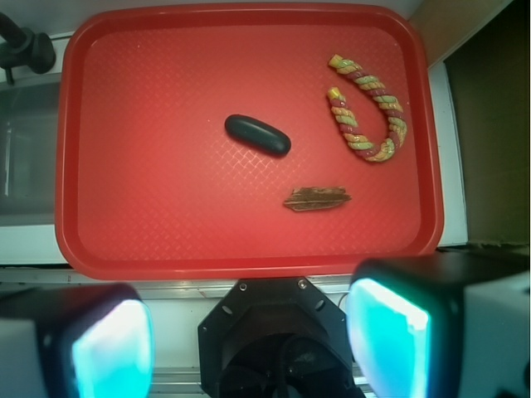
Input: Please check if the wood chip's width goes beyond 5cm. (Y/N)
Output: N.
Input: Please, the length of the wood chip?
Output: 7.0cm.
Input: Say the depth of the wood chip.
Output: 28.9cm.
